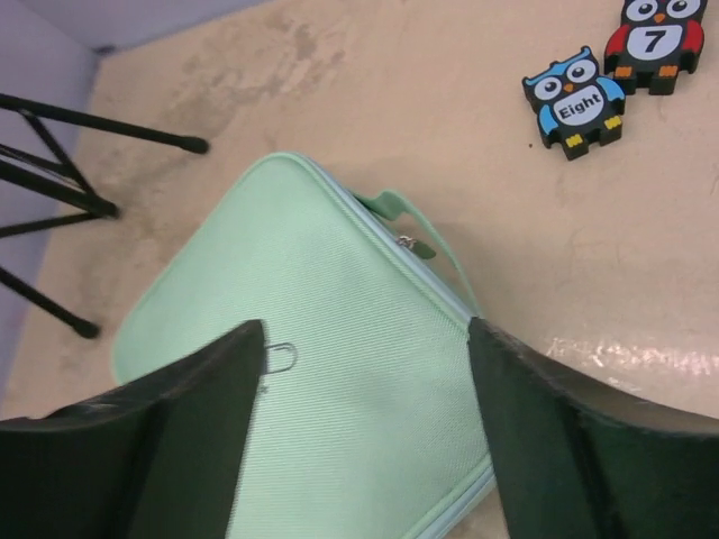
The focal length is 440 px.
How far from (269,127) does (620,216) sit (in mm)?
336

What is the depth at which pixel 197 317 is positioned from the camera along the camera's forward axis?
29.9 centimetres

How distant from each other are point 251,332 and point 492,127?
0.276 meters

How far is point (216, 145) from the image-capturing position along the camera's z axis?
0.486m

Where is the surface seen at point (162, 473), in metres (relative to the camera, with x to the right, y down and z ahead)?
(-0.037, 0.035, 0.078)

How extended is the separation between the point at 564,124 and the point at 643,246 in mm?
95

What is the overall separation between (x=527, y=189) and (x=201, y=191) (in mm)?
338

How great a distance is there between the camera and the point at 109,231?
0.540m

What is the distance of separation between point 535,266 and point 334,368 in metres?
0.154

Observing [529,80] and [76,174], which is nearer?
[529,80]

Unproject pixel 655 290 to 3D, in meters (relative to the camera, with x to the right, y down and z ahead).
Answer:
(0.173, 0.008, 0.263)

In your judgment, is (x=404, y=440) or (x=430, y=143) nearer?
(x=404, y=440)

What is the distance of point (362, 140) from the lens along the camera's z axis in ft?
1.291

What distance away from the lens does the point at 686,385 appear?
0.803ft

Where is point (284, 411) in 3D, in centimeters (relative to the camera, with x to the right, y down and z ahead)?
(-4.7, 7.7, 25.0)

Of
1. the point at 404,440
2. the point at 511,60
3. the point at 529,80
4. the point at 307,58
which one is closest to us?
the point at 404,440

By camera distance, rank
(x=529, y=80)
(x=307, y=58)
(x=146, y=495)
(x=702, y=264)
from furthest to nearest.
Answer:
1. (x=307, y=58)
2. (x=529, y=80)
3. (x=702, y=264)
4. (x=146, y=495)

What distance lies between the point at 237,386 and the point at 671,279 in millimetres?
259

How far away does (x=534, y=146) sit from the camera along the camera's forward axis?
320 mm

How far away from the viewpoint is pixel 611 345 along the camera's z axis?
267 millimetres

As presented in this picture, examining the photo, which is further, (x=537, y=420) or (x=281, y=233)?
(x=281, y=233)

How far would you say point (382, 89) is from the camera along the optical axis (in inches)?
15.68

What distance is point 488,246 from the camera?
31.8cm
